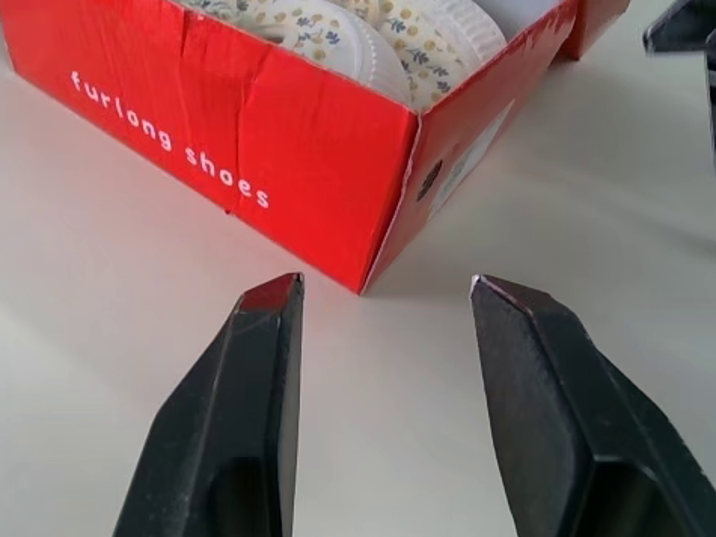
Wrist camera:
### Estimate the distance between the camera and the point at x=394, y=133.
Along the camera's viewing axis, the point at x=394, y=133 is 17.6 centimetres out.

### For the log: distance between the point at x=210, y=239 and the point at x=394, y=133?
In the real scene, the point at x=210, y=239 and the point at x=394, y=133 are separated by 9.0 centimetres, point to point.

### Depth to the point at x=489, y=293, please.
The estimated depth of the point at x=489, y=293 from the camera is 9.3 centimetres.

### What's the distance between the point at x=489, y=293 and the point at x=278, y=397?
The point at x=278, y=397 lies at a distance from the point at x=489, y=293 of about 4.2 centimetres.

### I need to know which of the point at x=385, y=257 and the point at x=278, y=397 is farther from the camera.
From the camera's viewpoint, the farther of the point at x=385, y=257 and the point at x=278, y=397 is the point at x=385, y=257.

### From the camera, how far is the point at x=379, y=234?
The point at x=379, y=234 is at a depth of 20.5 centimetres.

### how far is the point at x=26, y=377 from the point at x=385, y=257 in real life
The distance separating the point at x=385, y=257 and the point at x=26, y=377 is roughly 12.6 centimetres.

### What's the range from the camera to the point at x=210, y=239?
From where the picture was taken, the point at x=210, y=239 is about 22.8 centimetres away.

